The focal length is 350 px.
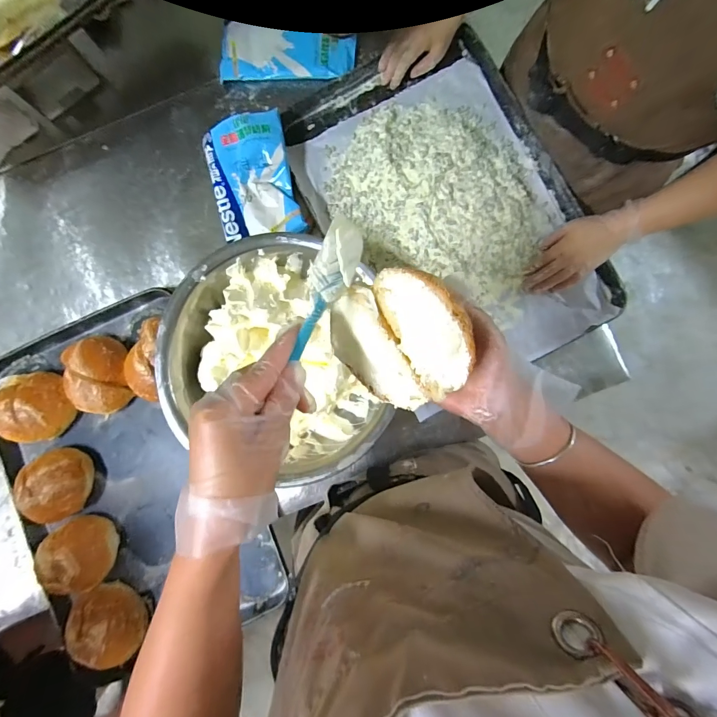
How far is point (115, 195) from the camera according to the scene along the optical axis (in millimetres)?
662

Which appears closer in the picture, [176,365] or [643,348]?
[176,365]

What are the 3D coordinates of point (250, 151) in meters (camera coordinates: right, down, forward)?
(-0.187, -0.358, 0.597)

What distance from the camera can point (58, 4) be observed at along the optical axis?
1.593 feet

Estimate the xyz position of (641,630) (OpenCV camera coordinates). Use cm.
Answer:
(13.6, 13.1, 16.6)

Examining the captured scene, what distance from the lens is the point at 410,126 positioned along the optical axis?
0.63 m

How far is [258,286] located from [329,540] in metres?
0.39

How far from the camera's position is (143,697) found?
0.813ft

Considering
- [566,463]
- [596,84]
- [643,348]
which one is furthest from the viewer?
[643,348]

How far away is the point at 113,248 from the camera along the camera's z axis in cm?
65.8

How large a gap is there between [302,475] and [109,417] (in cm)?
42.0

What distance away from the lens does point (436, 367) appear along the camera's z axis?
0.29 m

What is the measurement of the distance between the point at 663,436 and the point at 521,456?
153.6 cm

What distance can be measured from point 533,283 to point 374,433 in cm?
37.8

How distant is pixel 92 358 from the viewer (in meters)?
0.61

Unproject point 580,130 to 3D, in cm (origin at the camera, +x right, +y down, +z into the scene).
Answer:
(33.4, -34.3, 52.1)

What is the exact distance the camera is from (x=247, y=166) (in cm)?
60.3

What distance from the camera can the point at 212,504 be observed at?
0.726ft

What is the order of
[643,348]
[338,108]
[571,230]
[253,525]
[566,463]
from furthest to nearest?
1. [643,348]
2. [338,108]
3. [571,230]
4. [566,463]
5. [253,525]

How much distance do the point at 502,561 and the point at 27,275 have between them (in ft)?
2.99

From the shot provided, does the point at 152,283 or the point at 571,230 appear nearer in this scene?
the point at 571,230

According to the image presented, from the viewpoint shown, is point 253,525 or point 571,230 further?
point 571,230

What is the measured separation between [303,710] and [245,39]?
91.2 cm
